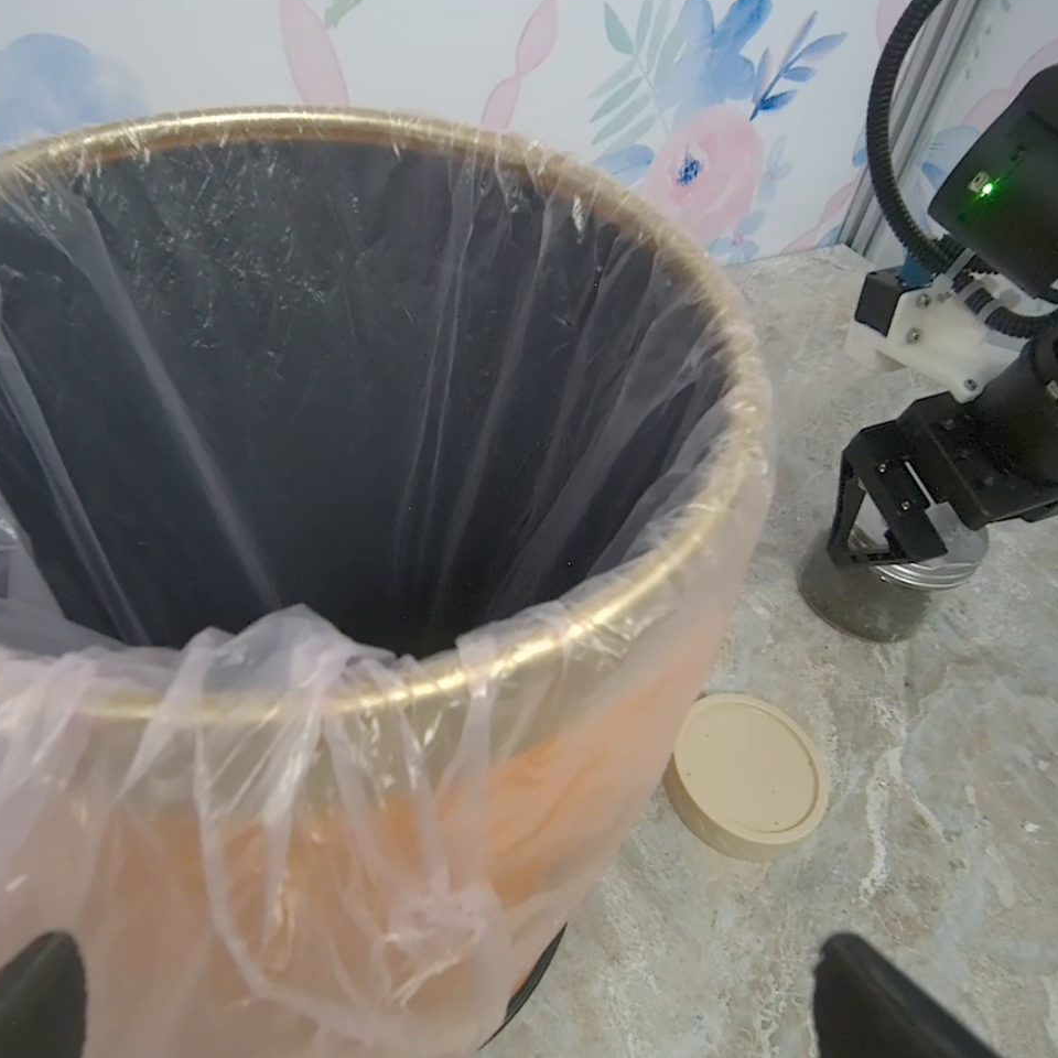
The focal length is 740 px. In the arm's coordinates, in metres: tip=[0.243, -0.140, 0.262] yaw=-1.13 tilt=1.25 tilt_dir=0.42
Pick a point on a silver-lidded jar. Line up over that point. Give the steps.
Silver-lidded jar: pixel (866, 601)
Where the gripper would land: (450, 1036)
Offset right in the picture ~ 0.252 m
Offset up in the picture ~ 0.253 m
Picture right, in the arm's axes = (cos(yaw), sin(yaw)) = (cos(-1.13), sin(-1.13)) = (0.427, -0.904)
Picture up, in the arm's axes = (-sin(yaw), cos(yaw)) = (0.904, 0.427)
Move = offset right * picture right + offset up * picture up = 0.252 * (0.427, -0.904) + 0.253 * (0.904, 0.427) = (0.336, -0.120) m
Target = tip + move = (0.243, -0.140) + (0.336, -0.120) = (0.579, -0.260) m
Distance to move = sqrt(0.336**2 + (-0.120)**2) = 0.357 m
Lined up to begin with (within 0.02 m)? 0.357 >= 0.02, so no
